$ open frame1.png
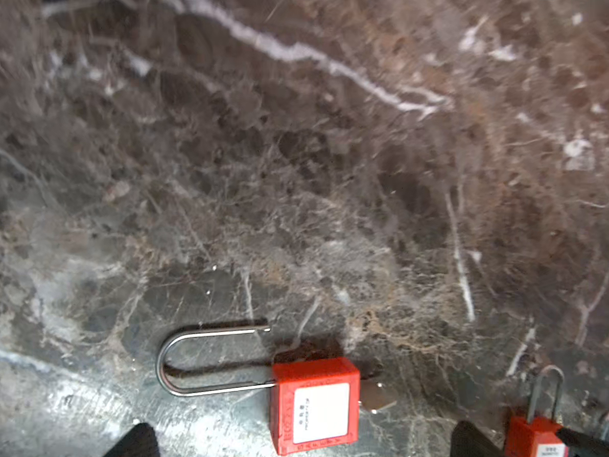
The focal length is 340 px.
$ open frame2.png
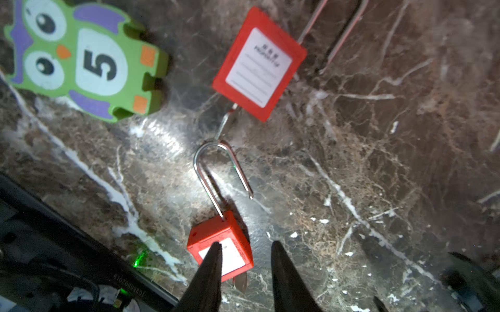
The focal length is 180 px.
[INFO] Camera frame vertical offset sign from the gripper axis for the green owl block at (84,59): Up.
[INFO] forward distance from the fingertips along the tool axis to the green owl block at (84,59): 4.1 cm.
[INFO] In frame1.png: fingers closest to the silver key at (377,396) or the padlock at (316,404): The padlock.
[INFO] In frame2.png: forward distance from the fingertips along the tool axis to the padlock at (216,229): 3.4 cm.
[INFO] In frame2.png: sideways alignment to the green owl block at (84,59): 8.2 cm left.
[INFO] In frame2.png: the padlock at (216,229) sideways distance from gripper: 2.0 cm left.
